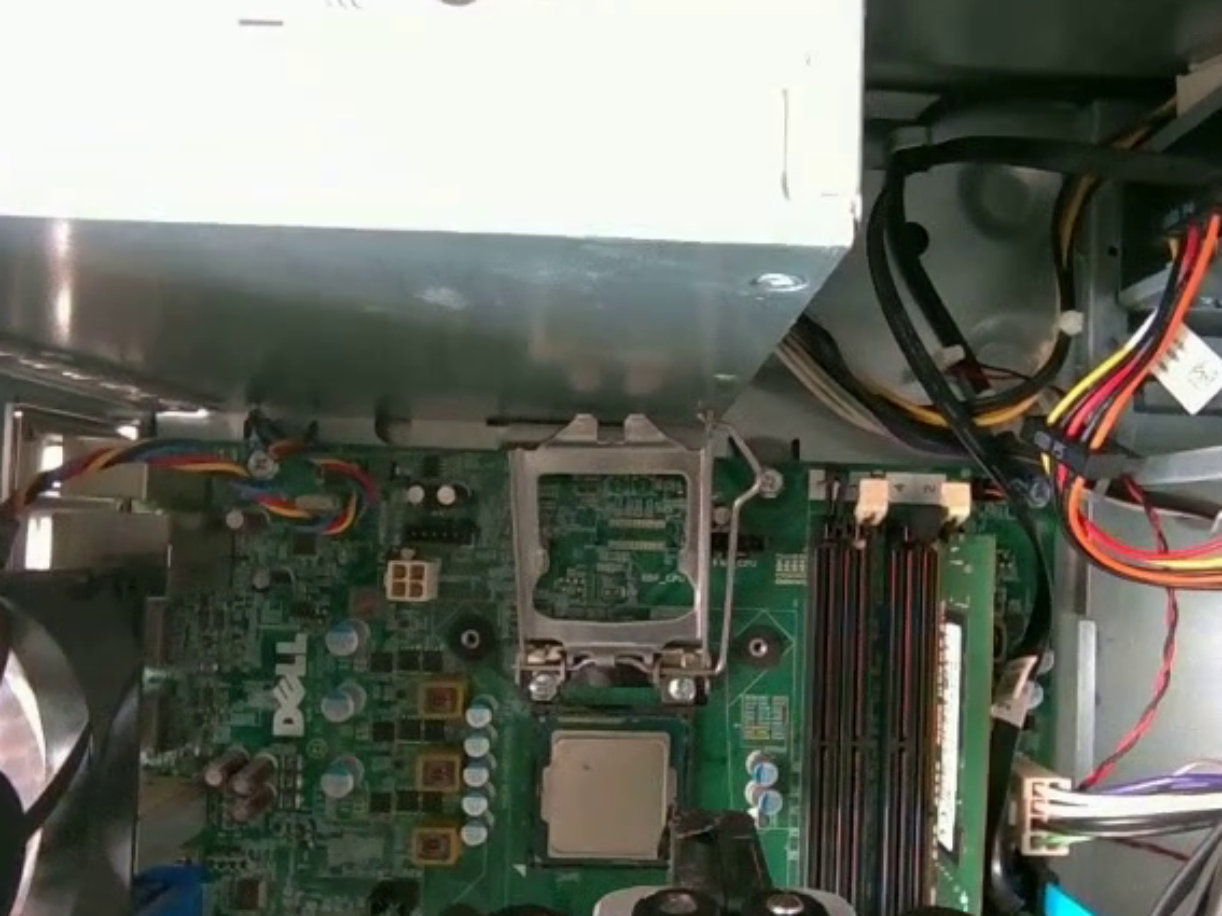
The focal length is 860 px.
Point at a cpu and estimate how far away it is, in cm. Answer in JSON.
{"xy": [606, 794], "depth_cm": 21.8}
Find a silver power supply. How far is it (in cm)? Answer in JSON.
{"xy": [406, 156], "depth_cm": 8.5}
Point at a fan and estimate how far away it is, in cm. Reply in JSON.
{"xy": [20, 733], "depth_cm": 16.3}
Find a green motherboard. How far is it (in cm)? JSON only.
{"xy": [302, 630], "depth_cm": 22.3}
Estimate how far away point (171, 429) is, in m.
0.230
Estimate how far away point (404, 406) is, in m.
0.211
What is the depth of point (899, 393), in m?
0.237
